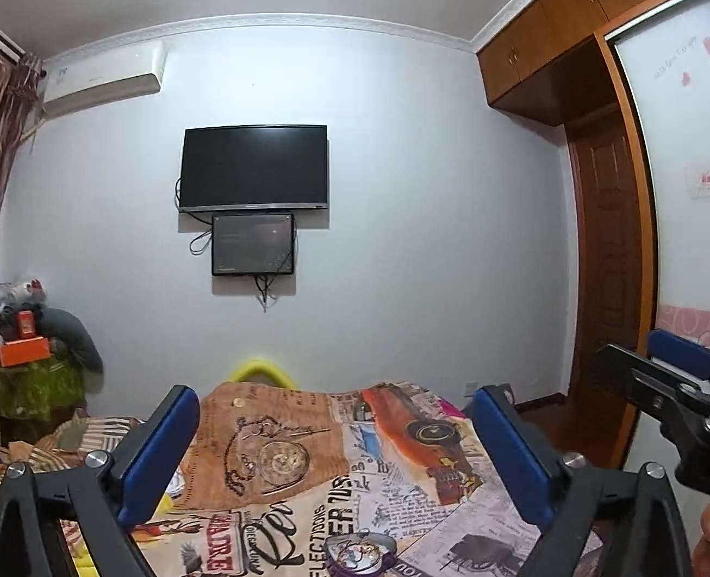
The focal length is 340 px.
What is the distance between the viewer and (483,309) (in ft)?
6.21

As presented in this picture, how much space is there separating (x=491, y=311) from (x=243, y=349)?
1.43m

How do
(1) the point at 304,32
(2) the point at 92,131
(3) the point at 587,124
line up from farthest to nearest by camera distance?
(3) the point at 587,124
(1) the point at 304,32
(2) the point at 92,131

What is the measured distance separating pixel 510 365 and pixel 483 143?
55.71 inches

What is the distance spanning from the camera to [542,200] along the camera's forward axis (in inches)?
77.68

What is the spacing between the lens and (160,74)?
135.2 centimetres

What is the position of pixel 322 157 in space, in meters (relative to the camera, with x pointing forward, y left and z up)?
(1.576, 0.155, 0.651)

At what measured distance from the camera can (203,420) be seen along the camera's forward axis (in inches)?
30.71

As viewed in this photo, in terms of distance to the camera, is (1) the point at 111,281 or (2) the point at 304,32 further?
(2) the point at 304,32

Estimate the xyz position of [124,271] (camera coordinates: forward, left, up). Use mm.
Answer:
(1430, 1183, 93)

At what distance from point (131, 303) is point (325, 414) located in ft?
3.98

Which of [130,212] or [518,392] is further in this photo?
[518,392]

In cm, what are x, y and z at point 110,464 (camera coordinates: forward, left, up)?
(6.3, 6.5, -4.8)

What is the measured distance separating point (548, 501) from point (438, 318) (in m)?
1.81

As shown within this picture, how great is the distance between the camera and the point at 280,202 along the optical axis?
153.6cm

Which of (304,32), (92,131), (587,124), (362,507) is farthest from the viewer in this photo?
(587,124)

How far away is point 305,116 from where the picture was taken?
5.281ft

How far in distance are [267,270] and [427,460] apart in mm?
1110

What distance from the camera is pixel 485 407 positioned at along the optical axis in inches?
4.20

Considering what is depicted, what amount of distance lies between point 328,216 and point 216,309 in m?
0.73

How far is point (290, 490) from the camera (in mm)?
639

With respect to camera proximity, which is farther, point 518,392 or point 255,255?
point 518,392

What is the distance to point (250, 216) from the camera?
59.28 inches
